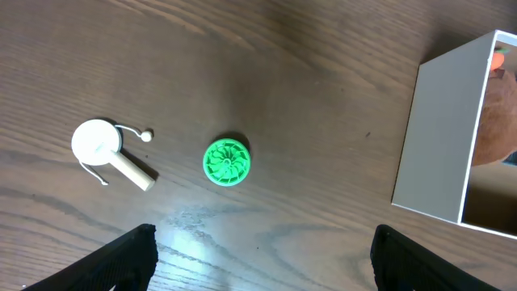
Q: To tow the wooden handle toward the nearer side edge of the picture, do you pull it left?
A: yes
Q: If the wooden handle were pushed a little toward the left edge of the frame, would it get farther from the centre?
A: yes
